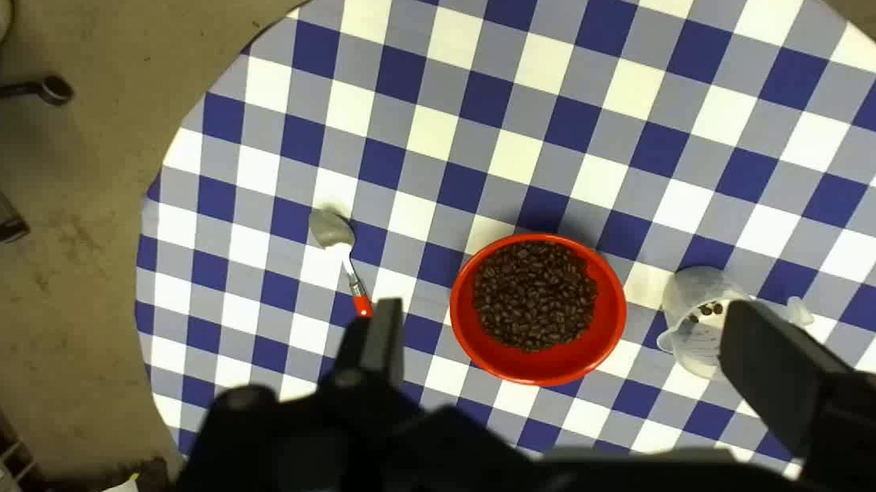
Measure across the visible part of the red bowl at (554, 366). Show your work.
Actual span: about 15.8 cm
Edge pixels: (513, 381), (561, 236)
Apparent span = sqrt((561 - 513)^2 + (381 - 236)^2) = 153 px
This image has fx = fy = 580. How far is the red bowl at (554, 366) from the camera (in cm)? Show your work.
Distance from the camera = focal length * actual span / apparent span = 580 * 15.8 / 153 = 59.9 cm
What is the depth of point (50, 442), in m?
1.930
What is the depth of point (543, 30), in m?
0.497
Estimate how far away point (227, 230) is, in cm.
62.7
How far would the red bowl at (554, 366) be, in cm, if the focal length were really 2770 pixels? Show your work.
Distance from the camera = focal length * actual span / apparent span = 2770 * 15.8 / 153 = 286.1 cm
